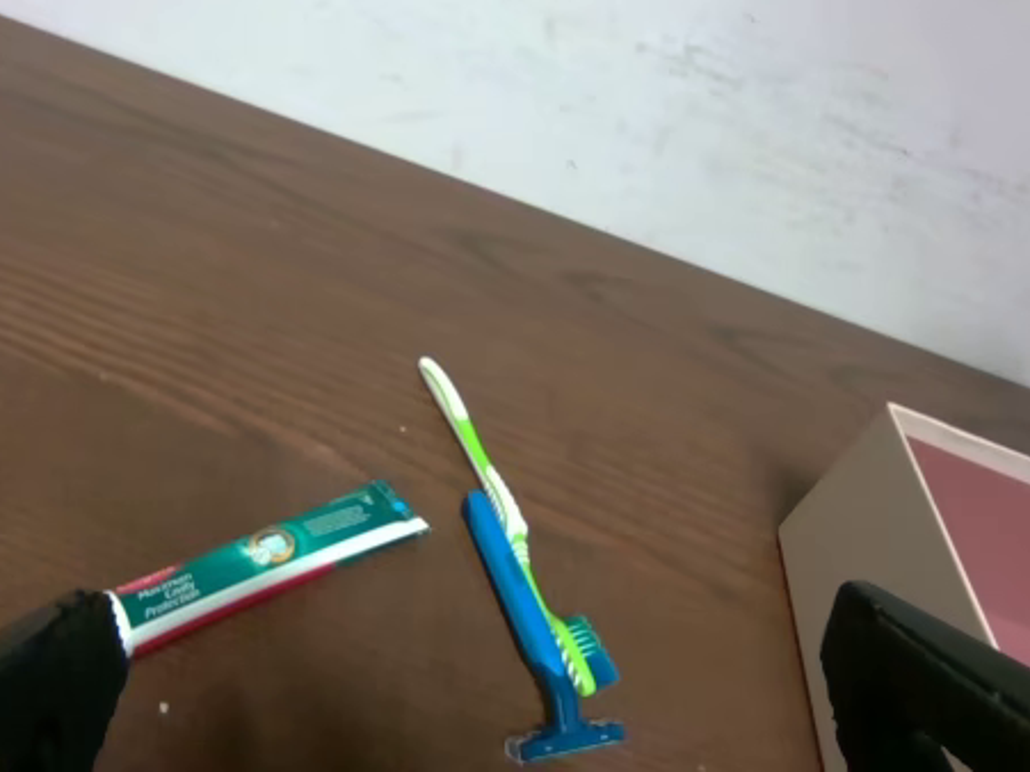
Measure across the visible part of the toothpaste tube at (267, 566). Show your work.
True size ≈ 2.1 cm
Opposite edges: (255, 535), (278, 592)
Size in pixels = √((278 - 255)² + (592 - 535)²) = 61 px
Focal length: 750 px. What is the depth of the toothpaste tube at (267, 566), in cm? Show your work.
Distance from the camera = focal length × true size / size in pixels = 750 × 2.1 / 61 = 25.8 cm
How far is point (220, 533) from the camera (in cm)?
28.0
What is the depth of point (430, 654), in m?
0.267
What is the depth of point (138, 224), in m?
0.419
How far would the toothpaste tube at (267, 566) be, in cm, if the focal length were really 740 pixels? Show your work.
Distance from the camera = focal length × true size / size in pixels = 740 × 2.1 / 61 = 25.5 cm
